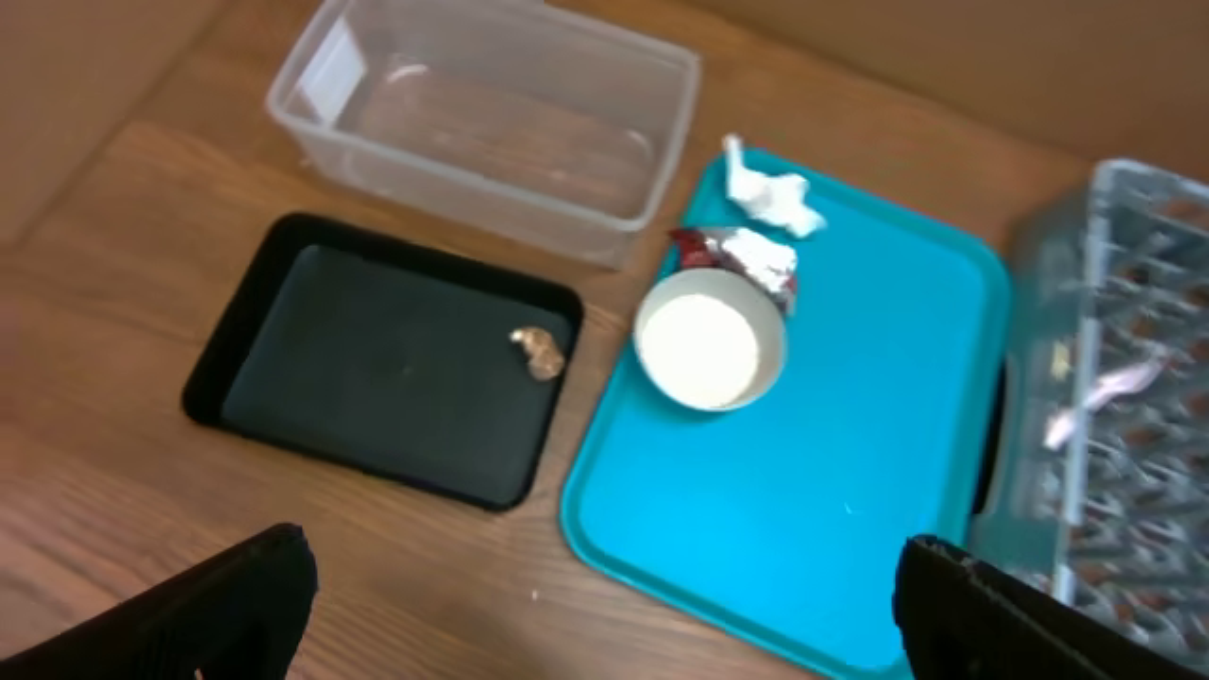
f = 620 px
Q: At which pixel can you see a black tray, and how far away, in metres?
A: [378, 359], 0.504 metres
